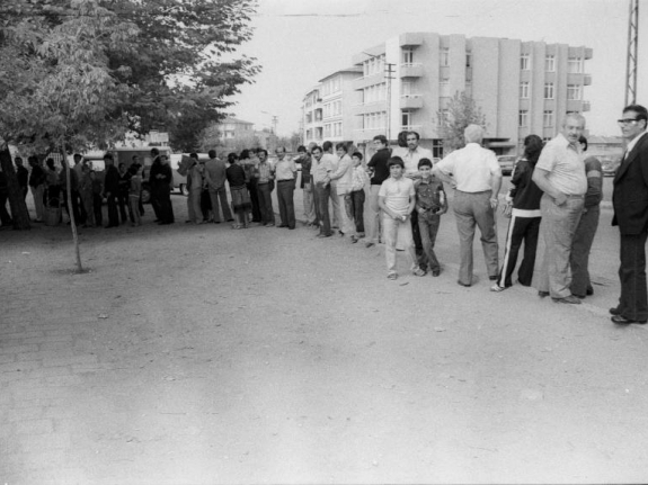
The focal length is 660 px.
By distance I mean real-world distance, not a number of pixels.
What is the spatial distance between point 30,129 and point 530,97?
63689 mm

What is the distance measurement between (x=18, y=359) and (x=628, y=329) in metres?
5.36

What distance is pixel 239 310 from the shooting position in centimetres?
736

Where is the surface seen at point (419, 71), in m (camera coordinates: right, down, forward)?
(9.47, -16.94, 65.04)

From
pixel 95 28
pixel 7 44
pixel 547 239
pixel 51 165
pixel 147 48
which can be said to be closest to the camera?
pixel 547 239

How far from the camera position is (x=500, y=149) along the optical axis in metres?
68.3

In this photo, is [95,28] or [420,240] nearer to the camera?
[420,240]

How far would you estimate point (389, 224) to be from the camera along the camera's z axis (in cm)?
869

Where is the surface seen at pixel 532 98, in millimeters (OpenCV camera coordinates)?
(21565, -14923, 67924)

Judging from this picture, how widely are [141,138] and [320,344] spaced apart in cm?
1184

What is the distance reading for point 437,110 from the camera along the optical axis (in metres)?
66.0

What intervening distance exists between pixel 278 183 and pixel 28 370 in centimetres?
947

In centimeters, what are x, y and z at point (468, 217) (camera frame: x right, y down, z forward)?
(174, -30, 791)

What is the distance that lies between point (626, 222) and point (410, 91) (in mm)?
62882

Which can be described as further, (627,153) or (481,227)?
(481,227)

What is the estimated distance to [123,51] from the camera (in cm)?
1354

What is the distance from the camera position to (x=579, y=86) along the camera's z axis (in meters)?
70.9

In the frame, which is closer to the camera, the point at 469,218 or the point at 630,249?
the point at 630,249

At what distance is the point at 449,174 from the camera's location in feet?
26.7

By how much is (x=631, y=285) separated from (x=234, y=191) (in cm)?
1057

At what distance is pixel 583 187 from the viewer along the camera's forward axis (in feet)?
21.7

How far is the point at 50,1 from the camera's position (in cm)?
1336

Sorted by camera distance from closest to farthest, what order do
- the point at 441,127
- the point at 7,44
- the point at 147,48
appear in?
the point at 7,44, the point at 147,48, the point at 441,127
